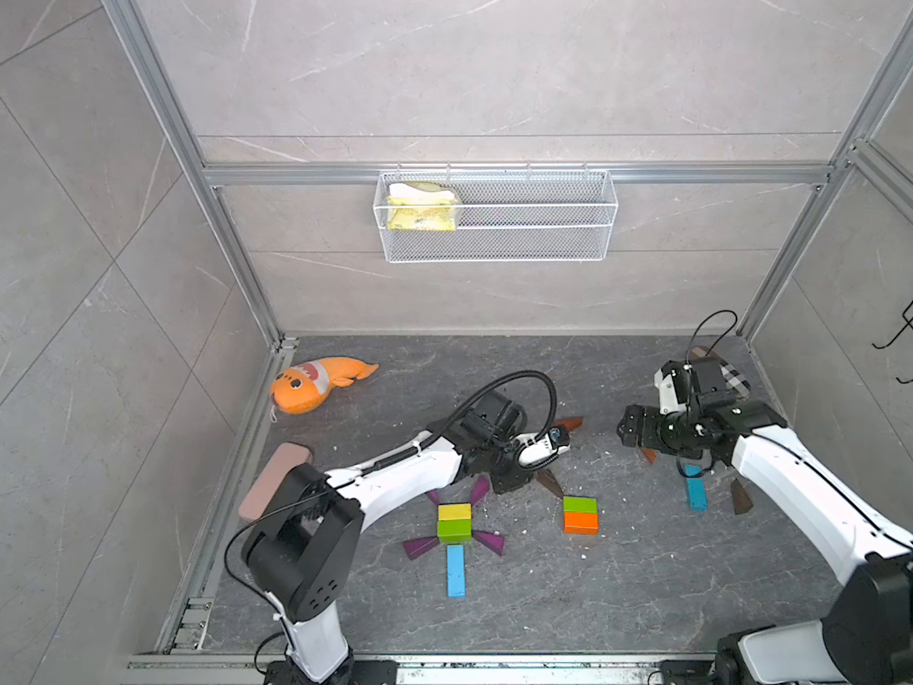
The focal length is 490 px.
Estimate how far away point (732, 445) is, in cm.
58.7
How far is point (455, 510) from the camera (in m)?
0.915
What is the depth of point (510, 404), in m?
0.717
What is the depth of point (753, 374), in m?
1.164
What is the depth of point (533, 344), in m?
1.215
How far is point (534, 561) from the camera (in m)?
0.880
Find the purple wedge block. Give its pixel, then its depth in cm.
(426, 543), 87.3 cm
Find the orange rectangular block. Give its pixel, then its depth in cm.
(578, 523), 89.7 cm
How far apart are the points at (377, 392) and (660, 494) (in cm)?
64.0
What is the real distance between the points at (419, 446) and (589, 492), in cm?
49.2
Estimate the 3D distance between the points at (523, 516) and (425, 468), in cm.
40.6
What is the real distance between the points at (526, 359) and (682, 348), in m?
0.386
